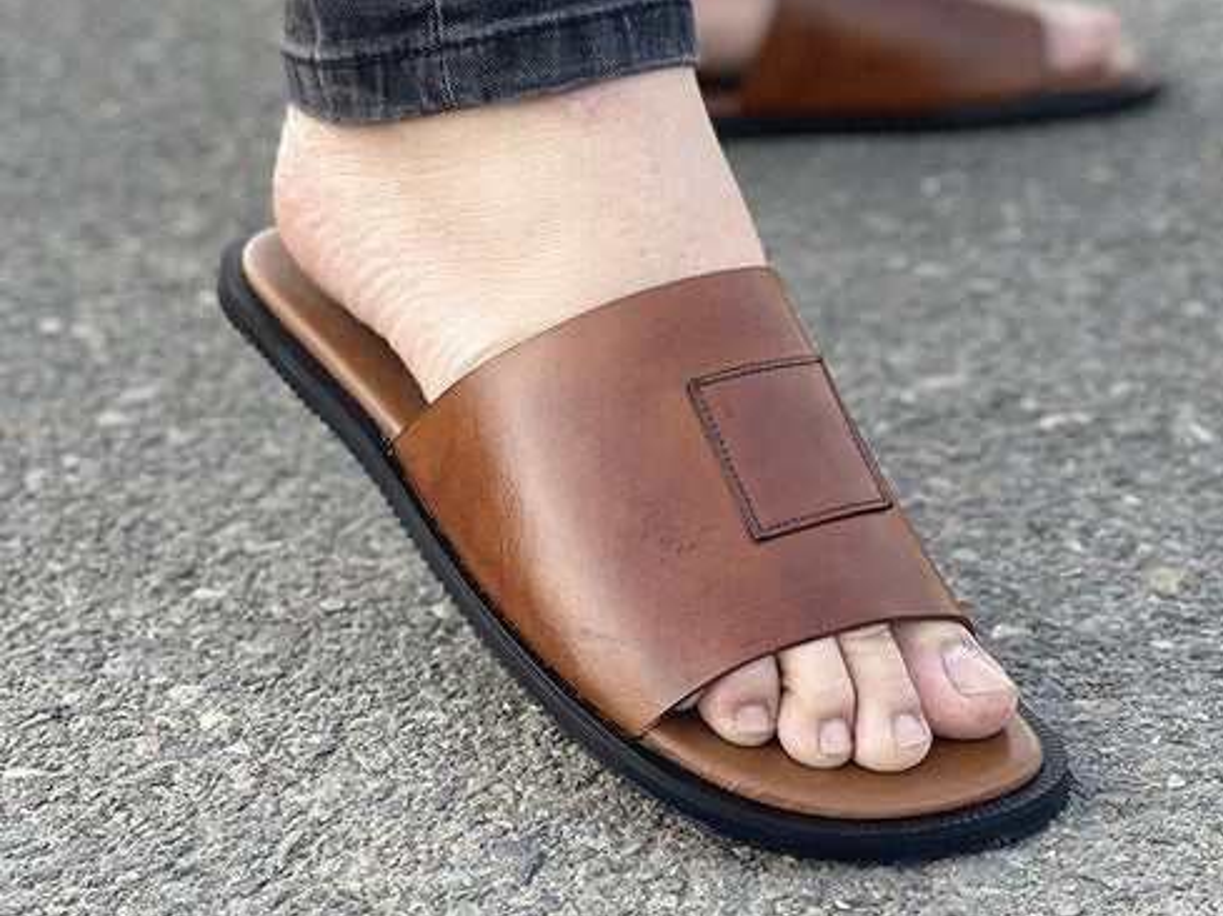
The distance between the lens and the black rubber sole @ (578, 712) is 0.910 metres.
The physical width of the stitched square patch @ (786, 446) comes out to 0.049 metres.
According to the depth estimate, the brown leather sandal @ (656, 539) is 0.915 metres from the camera.
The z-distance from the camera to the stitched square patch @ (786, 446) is 0.927 metres.
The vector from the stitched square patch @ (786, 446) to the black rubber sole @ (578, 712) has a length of 0.085 metres.
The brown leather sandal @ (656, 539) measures 0.112 metres across.
